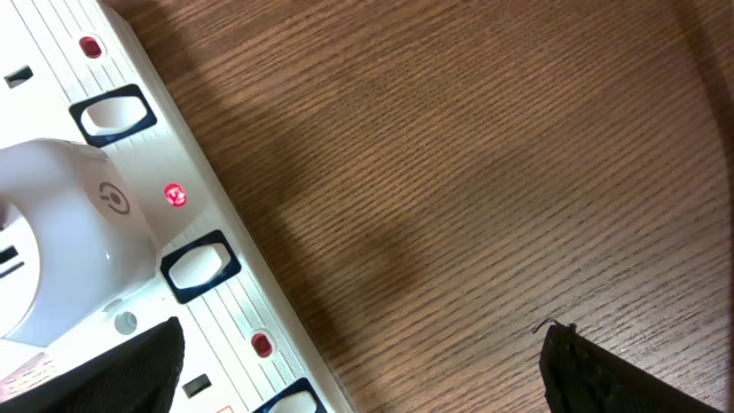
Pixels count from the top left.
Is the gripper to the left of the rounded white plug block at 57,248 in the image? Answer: No.
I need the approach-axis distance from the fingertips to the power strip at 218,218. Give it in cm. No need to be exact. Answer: 3 cm along the approach axis.
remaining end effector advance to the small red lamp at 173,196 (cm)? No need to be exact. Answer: 3 cm in the pointing direction.
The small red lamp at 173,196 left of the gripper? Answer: Yes.
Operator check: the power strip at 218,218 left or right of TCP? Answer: I'd say left.
